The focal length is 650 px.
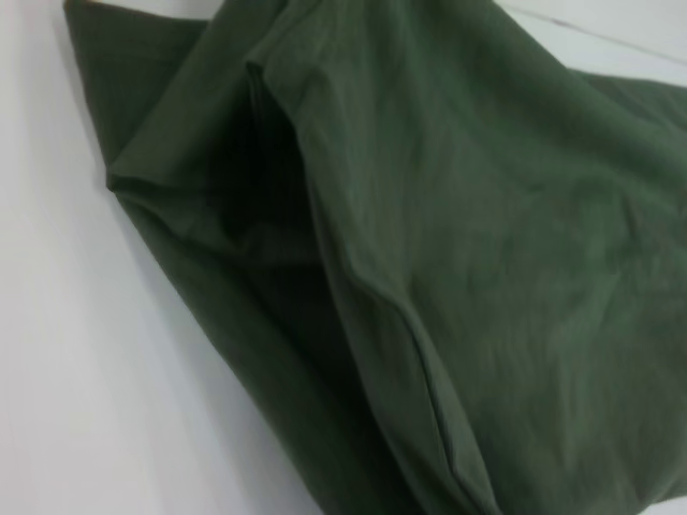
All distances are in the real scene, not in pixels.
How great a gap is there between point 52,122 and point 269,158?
0.072 meters

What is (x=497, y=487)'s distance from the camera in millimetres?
255

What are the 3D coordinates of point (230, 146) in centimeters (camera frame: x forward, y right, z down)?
(22.1, -3.6, -3.9)

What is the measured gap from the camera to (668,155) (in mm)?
389

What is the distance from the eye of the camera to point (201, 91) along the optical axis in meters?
0.212

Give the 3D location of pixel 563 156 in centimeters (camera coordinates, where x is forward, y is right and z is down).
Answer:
(33.7, 11.6, -5.4)

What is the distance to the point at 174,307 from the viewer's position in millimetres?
217

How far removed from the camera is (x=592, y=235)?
1.129ft

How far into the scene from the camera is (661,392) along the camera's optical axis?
0.330 metres

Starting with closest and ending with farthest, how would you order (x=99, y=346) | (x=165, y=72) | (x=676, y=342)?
(x=99, y=346) < (x=165, y=72) < (x=676, y=342)

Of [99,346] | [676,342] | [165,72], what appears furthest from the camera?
[676,342]

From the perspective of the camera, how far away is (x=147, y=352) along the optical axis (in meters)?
0.207

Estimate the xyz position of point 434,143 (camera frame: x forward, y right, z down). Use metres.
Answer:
(0.273, 0.041, -0.049)

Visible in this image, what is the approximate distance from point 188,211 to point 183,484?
0.086 m

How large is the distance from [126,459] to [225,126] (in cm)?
10.8

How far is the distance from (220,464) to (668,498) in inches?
8.69

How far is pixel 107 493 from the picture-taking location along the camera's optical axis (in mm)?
187

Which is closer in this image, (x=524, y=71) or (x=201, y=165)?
(x=201, y=165)

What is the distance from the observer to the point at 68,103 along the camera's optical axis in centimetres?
22.2

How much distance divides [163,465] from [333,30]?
0.144 meters

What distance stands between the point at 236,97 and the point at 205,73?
1.4 cm

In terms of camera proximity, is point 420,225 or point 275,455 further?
point 420,225

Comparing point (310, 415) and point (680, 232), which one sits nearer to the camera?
point (310, 415)
